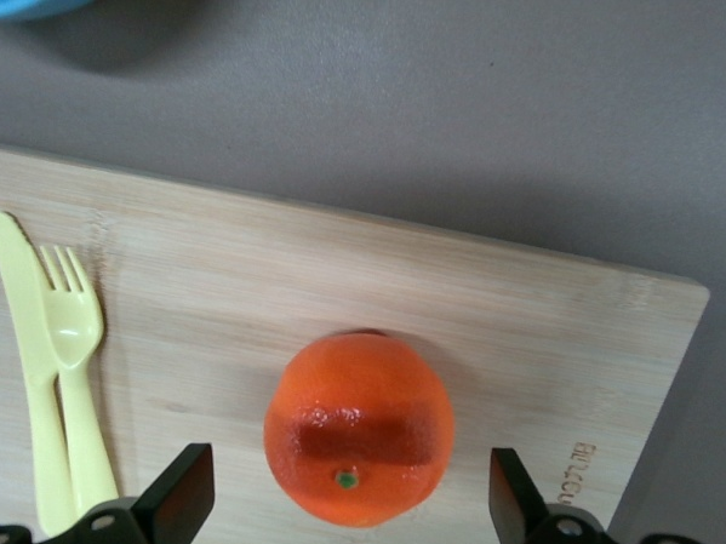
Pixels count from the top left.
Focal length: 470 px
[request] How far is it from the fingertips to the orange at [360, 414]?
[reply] 21 mm.
